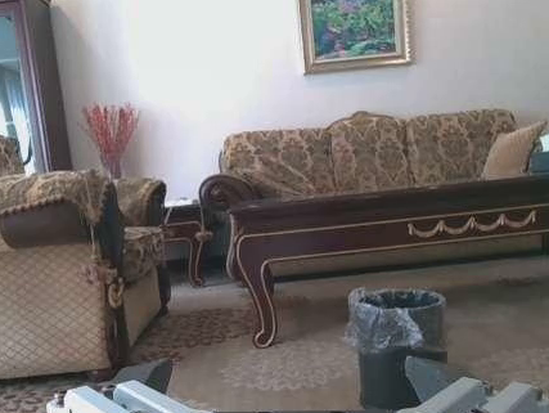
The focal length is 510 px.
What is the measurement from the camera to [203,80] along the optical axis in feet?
12.39

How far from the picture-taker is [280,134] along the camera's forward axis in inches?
139.21

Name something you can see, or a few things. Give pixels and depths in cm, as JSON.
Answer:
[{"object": "table", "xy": [455, 212], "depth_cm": 177.1}, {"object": "bin", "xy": [399, 340], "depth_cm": 112.4}]

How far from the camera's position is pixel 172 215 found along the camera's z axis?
116.06 inches

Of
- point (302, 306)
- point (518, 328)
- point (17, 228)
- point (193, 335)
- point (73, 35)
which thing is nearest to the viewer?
point (17, 228)

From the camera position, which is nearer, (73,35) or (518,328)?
(518,328)

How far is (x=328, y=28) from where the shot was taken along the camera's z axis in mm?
3783

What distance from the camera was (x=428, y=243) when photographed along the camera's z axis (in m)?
1.76

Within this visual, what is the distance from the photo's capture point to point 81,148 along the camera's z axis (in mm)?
3753

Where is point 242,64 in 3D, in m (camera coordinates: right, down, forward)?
(-0.236, -1.022, 3.781)

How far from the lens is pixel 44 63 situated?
136.89 inches

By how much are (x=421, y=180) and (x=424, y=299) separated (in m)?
2.18

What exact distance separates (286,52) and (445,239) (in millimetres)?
2447

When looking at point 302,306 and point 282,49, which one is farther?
point 282,49

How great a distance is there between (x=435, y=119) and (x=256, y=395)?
2.73 metres

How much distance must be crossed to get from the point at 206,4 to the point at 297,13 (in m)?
0.66

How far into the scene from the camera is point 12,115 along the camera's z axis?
339.1 cm

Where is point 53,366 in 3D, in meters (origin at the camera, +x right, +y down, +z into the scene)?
(-0.687, 0.494, 1.517)
